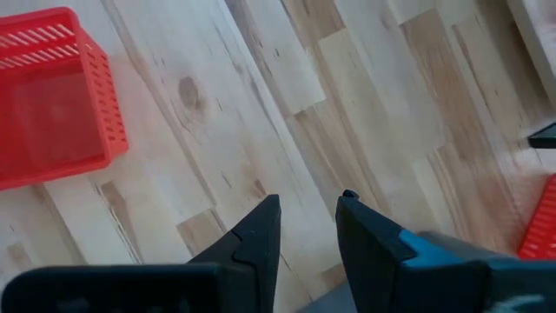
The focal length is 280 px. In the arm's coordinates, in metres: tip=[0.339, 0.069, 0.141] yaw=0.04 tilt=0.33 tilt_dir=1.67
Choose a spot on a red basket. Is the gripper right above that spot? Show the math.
Red basket: pixel (62, 133)
Where the gripper would land: (298, 172)
Offset right in the image: about -0.209 m
Offset up in the image: about 0.034 m
Image right, in the arm's axes = (cos(yaw), sin(yaw)) = (cos(0.04), sin(0.04)) = (0.999, 0.040)
Image up, in the arm's axes = (-sin(yaw), cos(yaw)) = (-0.040, 0.999)
Move = offset right * image right + offset up * image up = -0.209 * (0.999, 0.040) + 0.034 * (-0.040, 0.999) = (-0.210, 0.026) m
Goal = tip + move = (0.339, 0.069) + (-0.210, 0.026) = (0.129, 0.095) m
Distance to move = sqrt((-0.210)^2 + 0.026^2) = 0.212 m
Lined up (within 0.02 m)? 0.212 >= 0.02, so no
